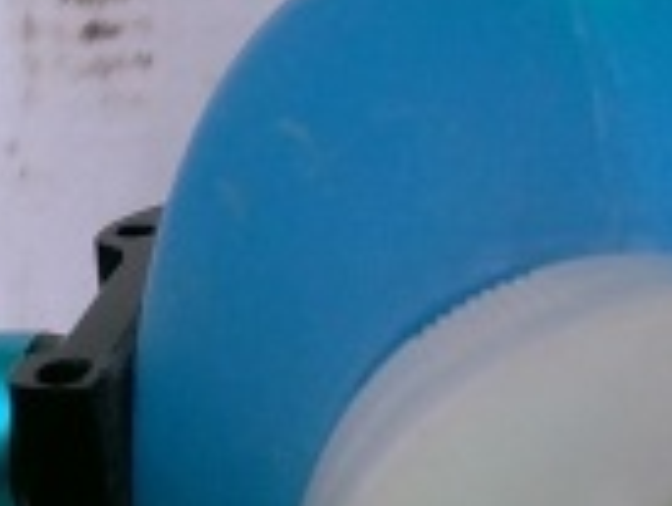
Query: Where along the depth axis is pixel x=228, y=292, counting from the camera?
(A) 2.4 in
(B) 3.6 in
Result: (B) 3.6 in
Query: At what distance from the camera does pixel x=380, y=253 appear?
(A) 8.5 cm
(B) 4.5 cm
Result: (A) 8.5 cm
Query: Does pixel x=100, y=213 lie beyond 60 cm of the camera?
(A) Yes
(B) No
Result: (B) No
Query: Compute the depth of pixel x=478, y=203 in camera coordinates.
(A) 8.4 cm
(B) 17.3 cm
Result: (A) 8.4 cm
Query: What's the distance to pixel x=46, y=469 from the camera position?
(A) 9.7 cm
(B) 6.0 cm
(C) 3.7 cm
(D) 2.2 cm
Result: (A) 9.7 cm
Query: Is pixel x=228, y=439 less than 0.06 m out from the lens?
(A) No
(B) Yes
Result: (A) No
